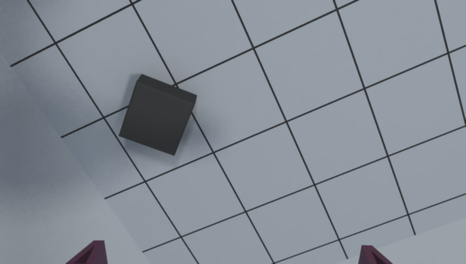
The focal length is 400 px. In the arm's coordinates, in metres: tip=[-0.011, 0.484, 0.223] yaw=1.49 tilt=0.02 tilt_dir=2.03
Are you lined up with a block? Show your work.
Block: pixel (157, 114)
Spot straight below the gripper: (231, 112)
Offset right in the picture ~ -0.045 m
Offset up in the picture ~ 0.005 m
Picture right, in the arm's axes = (cos(yaw), sin(yaw)) = (cos(1.49), sin(1.49)) = (0.081, 0.997)
Picture up, in the arm's axes = (-sin(yaw), cos(yaw)) = (-0.997, 0.081)
Move = offset right * picture right + offset up * picture up = -0.045 * (0.081, 0.997) + 0.005 * (-0.997, 0.081) = (-0.009, -0.044) m
Goal = tip + move = (-0.011, 0.484) + (-0.009, -0.044) = (-0.020, 0.440) m
Distance to move = sqrt((-0.009)**2 + (-0.044)**2) = 0.045 m
Lined up (within 0.02 m)? 0.045 >= 0.02, so no
